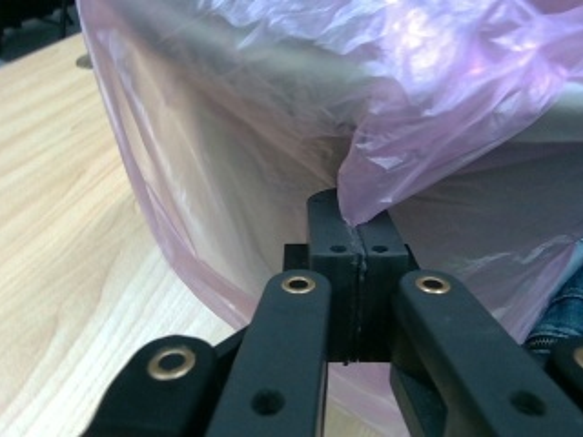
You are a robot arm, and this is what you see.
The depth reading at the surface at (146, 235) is 310 mm.
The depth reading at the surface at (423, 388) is 70 mm.
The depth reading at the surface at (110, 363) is 242 mm.
